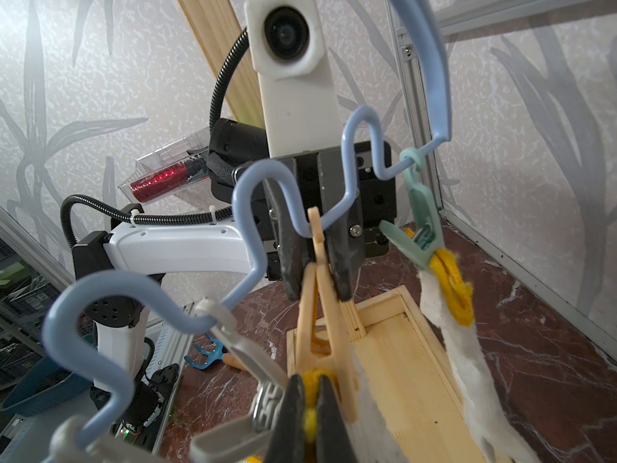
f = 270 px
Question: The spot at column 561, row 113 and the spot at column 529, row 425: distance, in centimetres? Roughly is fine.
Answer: roughly 35 cm

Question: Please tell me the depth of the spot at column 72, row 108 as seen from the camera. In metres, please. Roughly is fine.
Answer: roughly 0.57 m

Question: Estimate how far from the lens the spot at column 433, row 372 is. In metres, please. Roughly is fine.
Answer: roughly 0.39 m

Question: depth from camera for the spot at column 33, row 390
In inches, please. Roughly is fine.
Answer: roughly 29 in

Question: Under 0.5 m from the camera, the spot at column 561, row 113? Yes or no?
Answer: yes

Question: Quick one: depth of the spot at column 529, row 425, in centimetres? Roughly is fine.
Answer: roughly 31 cm

